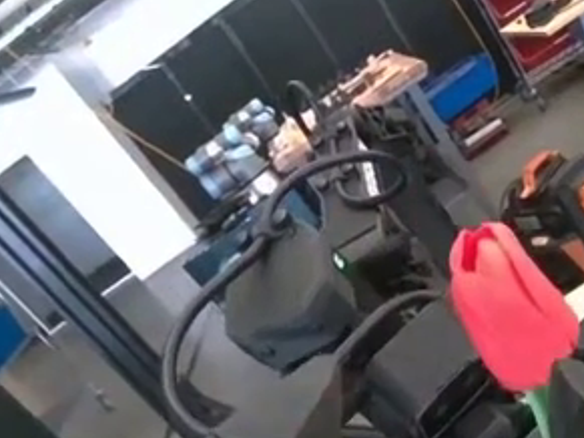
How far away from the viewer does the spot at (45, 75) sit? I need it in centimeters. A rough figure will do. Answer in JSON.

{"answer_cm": 499}

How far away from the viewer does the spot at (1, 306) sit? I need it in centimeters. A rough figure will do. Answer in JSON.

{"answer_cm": 433}

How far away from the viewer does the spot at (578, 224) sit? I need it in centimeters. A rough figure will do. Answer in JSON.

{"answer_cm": 180}

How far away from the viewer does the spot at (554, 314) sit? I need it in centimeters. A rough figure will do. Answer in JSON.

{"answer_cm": 16}

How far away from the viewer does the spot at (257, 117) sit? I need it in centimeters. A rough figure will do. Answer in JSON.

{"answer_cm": 345}

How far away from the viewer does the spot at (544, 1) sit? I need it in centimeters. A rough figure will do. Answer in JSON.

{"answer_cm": 308}

